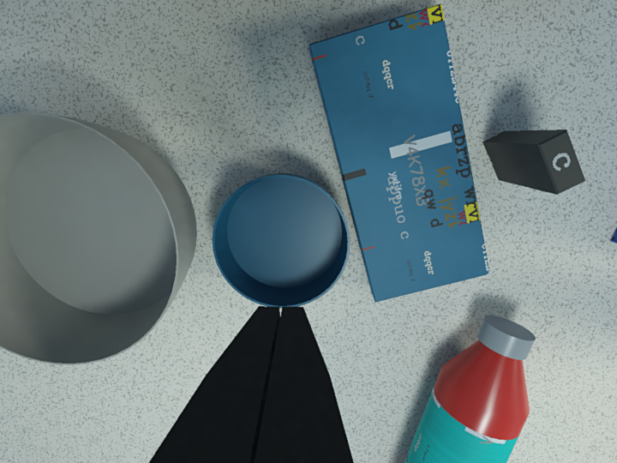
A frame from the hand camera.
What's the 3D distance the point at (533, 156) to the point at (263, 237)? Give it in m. 0.158 m
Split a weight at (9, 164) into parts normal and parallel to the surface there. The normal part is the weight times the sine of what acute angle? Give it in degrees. 10 deg
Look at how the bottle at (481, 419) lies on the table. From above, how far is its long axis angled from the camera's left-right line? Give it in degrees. 75 deg
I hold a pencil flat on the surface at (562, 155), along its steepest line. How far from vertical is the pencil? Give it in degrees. 90 deg
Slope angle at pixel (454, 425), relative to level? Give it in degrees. 47 deg
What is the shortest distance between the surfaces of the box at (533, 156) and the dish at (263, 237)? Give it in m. 0.096 m
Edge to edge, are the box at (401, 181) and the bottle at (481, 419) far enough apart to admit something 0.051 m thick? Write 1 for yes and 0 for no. 0
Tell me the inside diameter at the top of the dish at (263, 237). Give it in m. 0.078 m
